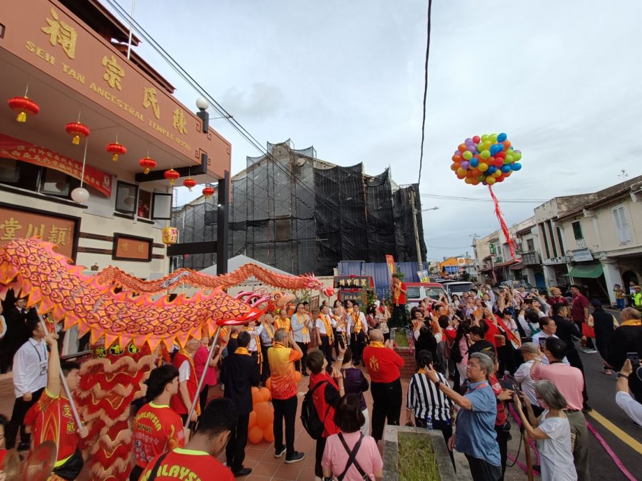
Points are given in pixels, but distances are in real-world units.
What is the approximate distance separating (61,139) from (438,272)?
6601 cm

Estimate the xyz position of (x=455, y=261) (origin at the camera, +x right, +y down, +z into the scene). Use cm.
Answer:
(2681, 410, 6024)

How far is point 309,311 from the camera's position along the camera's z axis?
889 centimetres

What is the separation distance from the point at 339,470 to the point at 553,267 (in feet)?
92.4

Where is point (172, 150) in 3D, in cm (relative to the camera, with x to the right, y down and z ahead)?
(-380, -231, 757)

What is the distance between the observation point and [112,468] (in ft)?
9.63

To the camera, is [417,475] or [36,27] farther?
[36,27]

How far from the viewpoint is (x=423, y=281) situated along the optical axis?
18688 mm

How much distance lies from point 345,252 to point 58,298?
60.6ft

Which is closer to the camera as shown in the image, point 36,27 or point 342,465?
point 342,465

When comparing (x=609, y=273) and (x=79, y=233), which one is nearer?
(x=79, y=233)

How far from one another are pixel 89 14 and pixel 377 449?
1052 centimetres

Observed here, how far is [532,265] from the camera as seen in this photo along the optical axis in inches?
1063

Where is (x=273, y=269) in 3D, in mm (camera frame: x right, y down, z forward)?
(-1739, 1040, 10731)

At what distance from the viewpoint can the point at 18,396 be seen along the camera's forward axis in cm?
389

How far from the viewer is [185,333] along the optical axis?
9.40 feet

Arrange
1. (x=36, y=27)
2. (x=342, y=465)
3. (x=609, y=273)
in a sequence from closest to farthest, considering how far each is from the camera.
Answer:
(x=342, y=465), (x=36, y=27), (x=609, y=273)

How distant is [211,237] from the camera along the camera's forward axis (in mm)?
21479

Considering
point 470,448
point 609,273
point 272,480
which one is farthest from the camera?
point 609,273

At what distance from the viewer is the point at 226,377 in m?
3.59

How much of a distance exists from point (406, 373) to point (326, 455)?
5059 mm

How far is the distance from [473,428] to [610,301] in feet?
67.8

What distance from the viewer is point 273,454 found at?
393 centimetres
